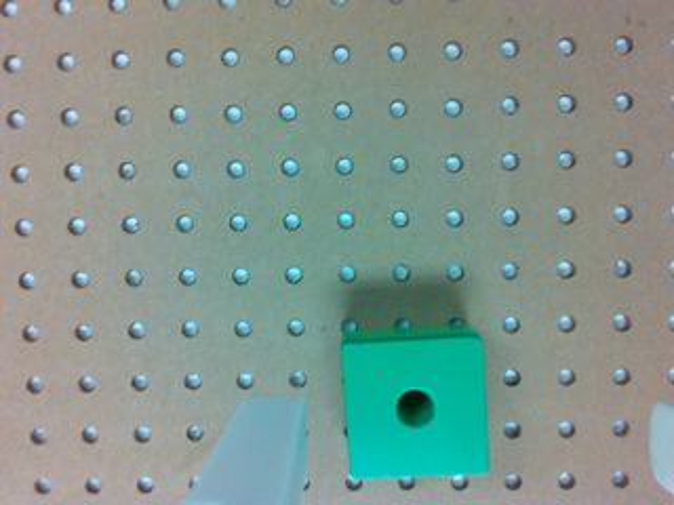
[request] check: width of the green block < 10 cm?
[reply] yes
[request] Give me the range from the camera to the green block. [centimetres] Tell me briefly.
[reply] Roughly 29.3 cm.
